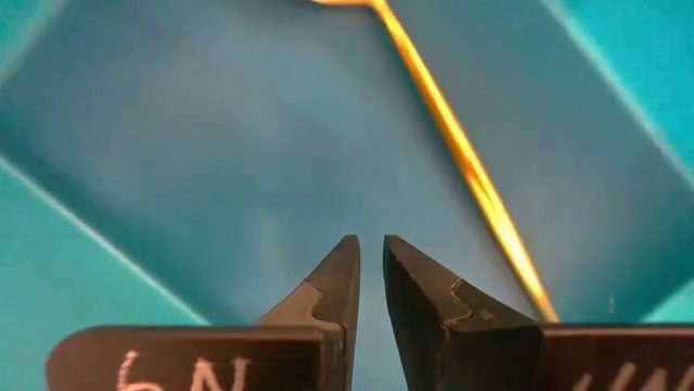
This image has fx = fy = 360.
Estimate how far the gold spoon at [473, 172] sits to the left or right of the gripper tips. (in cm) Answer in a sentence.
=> The left/right gap between the gripper fingers and the gold spoon at [473, 172] measures 3.6 cm right.
